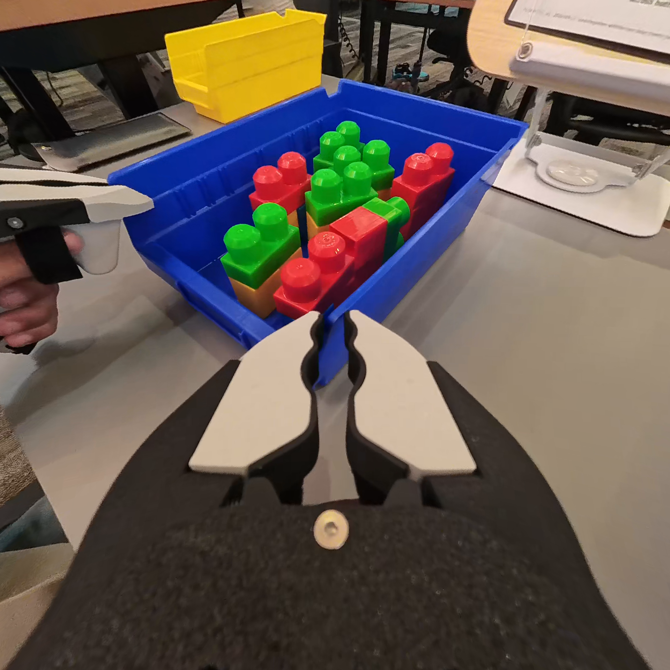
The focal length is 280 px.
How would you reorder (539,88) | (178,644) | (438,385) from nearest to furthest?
(178,644)
(438,385)
(539,88)

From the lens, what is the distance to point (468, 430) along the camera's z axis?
7.1 cm

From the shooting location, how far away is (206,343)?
9.61 inches

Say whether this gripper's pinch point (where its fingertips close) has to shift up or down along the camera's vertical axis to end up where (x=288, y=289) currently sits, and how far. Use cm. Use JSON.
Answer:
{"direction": "up", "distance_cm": 2.1}

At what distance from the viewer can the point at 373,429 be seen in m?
0.07

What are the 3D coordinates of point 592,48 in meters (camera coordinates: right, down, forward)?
(0.234, -0.260, 0.255)

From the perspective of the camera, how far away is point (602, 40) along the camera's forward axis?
0.822ft

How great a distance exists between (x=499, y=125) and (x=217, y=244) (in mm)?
289

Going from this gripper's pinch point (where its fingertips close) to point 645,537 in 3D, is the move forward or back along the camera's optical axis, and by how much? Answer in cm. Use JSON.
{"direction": "forward", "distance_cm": 2.2}

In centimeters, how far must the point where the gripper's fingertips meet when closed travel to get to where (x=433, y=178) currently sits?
21.8

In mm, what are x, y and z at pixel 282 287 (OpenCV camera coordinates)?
(-37, -33, 197)

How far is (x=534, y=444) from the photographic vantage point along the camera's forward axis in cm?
19.6

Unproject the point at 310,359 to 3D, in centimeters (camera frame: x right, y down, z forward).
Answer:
(-0.9, 0.9, 9.8)

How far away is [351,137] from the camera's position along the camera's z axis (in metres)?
0.30

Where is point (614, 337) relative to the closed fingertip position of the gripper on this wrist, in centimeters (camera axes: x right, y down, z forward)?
(24.3, 1.2, 10.1)

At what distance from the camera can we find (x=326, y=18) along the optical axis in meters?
1.08

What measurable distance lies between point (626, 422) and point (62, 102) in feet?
13.90

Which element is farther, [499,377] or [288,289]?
[499,377]

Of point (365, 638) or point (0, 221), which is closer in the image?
point (365, 638)

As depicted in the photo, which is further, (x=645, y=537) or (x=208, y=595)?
(x=645, y=537)

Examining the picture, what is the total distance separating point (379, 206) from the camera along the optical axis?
24.1 centimetres

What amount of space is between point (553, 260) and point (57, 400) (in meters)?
0.47

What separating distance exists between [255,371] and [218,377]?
0.01 meters

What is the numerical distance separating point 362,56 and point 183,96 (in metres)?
2.65

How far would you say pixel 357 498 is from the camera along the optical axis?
17.8cm

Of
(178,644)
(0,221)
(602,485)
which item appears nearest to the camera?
(178,644)

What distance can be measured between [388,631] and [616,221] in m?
0.47
